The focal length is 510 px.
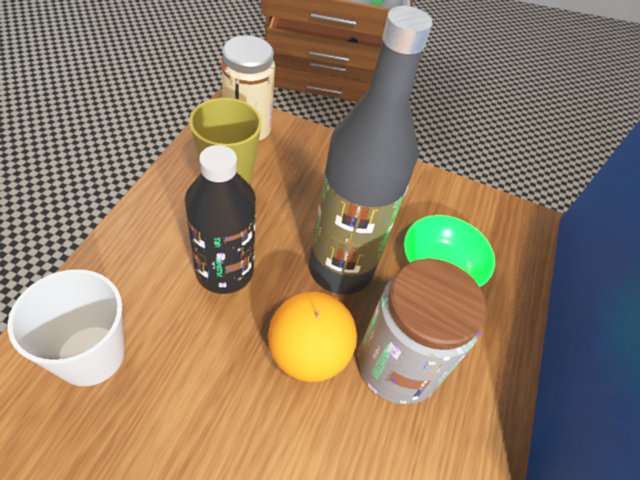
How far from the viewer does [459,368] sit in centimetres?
52.1

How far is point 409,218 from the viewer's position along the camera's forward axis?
0.633m

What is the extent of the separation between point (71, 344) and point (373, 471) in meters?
0.306

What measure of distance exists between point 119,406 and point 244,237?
190 millimetres

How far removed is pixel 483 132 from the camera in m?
2.120

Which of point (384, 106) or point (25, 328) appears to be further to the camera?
point (25, 328)

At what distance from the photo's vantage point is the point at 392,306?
0.400 metres

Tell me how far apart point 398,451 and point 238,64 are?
44.3cm

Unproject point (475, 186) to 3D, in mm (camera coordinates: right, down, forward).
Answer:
(209, -72, 680)

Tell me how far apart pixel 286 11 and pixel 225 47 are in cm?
113.4

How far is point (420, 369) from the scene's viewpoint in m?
0.418

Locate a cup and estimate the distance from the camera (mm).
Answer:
(70, 326), 480 mm

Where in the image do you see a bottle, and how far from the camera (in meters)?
(370, 163), 0.401 meters

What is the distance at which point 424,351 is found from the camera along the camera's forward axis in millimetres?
396

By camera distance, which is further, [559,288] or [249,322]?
[559,288]

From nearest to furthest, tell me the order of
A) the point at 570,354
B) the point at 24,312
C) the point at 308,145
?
the point at 24,312 → the point at 570,354 → the point at 308,145

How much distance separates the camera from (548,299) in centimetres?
58.5

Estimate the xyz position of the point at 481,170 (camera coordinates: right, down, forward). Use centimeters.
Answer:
(63.2, -27.2, 198.1)

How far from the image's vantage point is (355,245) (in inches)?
18.96
